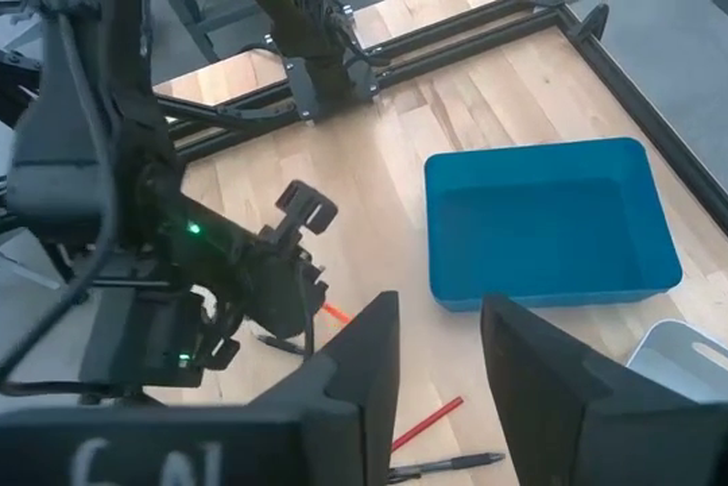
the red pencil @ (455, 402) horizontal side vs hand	right
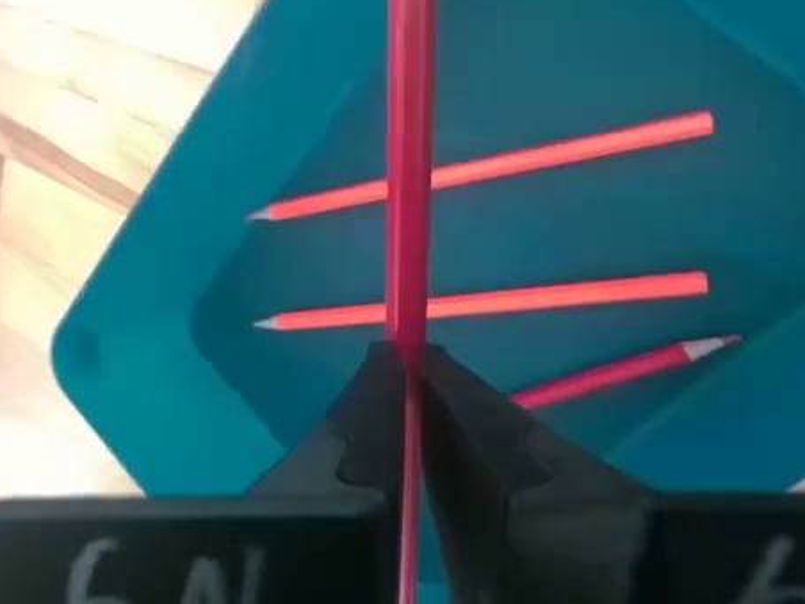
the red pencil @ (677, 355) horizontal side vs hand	right
